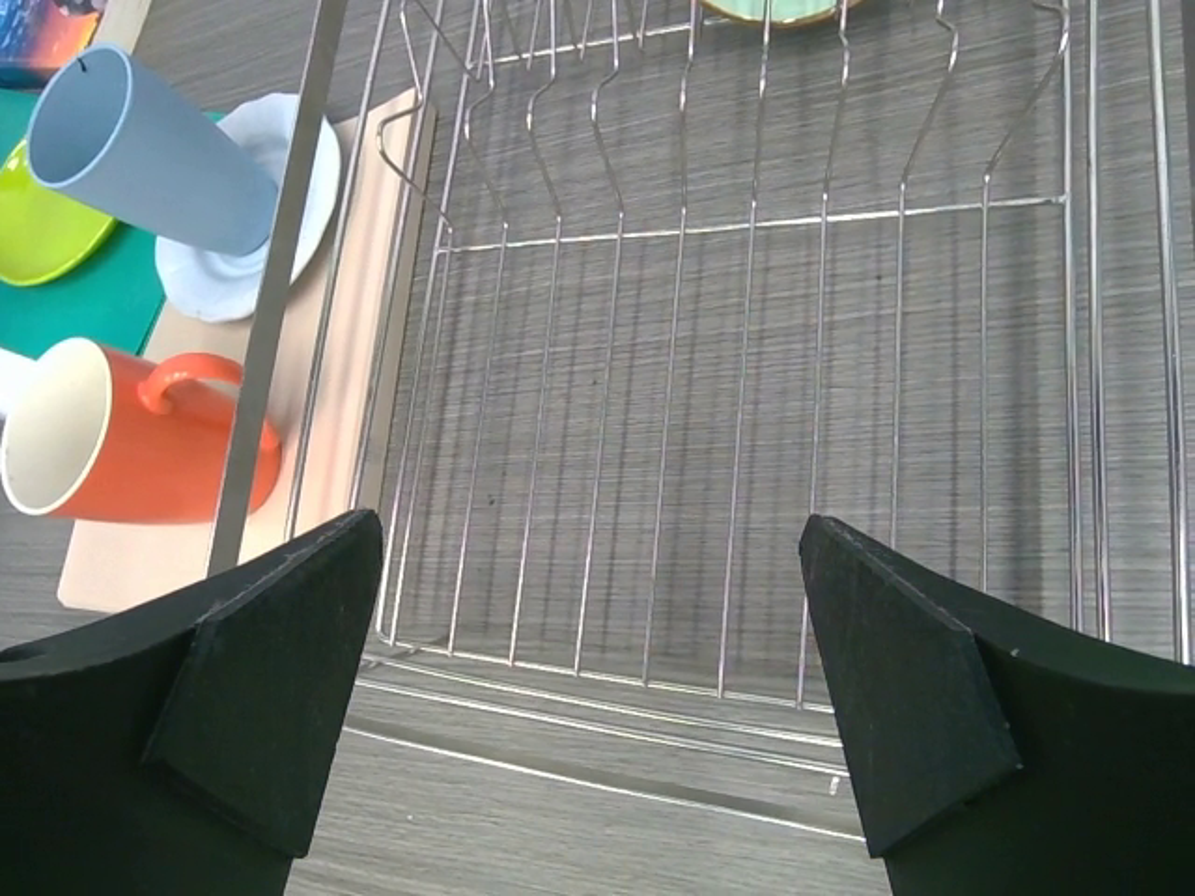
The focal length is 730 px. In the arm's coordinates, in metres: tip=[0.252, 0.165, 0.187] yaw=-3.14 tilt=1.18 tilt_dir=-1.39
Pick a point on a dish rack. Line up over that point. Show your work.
Dish rack: pixel (753, 279)
Spot straight below the gripper: (755, 592)
Offset right in the picture ≈ 0.006 m
Offset up in the picture ≈ 0.139 m
Picture right, in the arm's axes = (cos(yaw), sin(yaw)) = (cos(-3.14), sin(-3.14)) = (-1.000, -0.002)
Picture up, in the arm's axes = (-sin(yaw), cos(yaw)) = (0.002, -1.000)
Move = offset right × picture right + offset up × picture up = 0.006 × (-1.000, -0.002) + 0.139 × (0.002, -1.000) = (-0.006, -0.139) m
Target = tip + move = (0.252, 0.165) + (-0.006, -0.139) = (0.246, 0.026) m
Distance to move = √((-0.006)² + (-0.139)²) = 0.139 m
Lined up before moving (within 0.02 m)? 0.139 ≥ 0.02, so no
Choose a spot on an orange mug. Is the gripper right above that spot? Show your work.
Orange mug: pixel (118, 437)
Spot straight below the gripper: (755, 592)
Offset right in the picture ≈ -0.248 m
Offset up in the picture ≈ 0.061 m
Picture right, in the arm's axes = (cos(yaw), sin(yaw)) = (cos(-3.14), sin(-3.14)) = (-1.000, -0.002)
Picture up, in the arm's axes = (-sin(yaw), cos(yaw)) = (0.002, -1.000)
Move = offset right × picture right + offset up × picture up = -0.248 × (-1.000, -0.002) + 0.061 × (0.002, -1.000) = (0.248, -0.061) m
Target = tip + move = (0.252, 0.165) + (0.248, -0.061) = (0.500, 0.104) m
Distance to move = √(0.248² + (-0.061)²) = 0.255 m
Lined up (within 0.02 m)? 0.255 ≥ 0.02, so no
